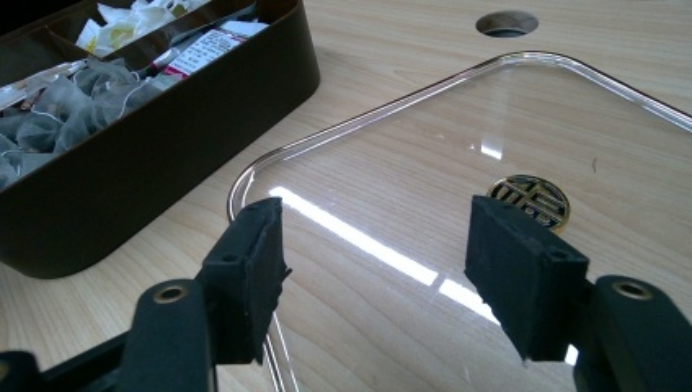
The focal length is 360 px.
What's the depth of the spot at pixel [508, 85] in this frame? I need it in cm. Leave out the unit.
24.8
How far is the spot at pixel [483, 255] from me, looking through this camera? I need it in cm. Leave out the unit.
9.2
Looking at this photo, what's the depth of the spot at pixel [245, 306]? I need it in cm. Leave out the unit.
6.9
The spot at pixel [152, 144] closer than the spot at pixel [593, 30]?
Yes
